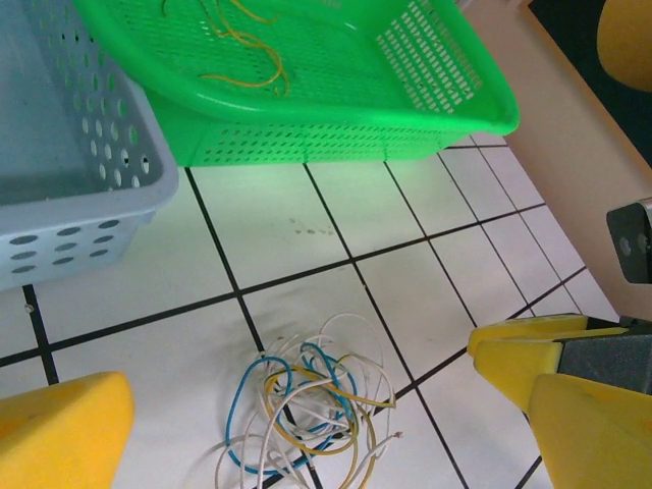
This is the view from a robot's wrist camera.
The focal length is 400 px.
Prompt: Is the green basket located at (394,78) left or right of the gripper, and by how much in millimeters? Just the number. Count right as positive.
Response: 77

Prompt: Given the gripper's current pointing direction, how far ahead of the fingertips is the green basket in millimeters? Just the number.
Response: 429

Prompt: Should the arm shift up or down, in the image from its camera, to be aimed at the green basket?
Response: up

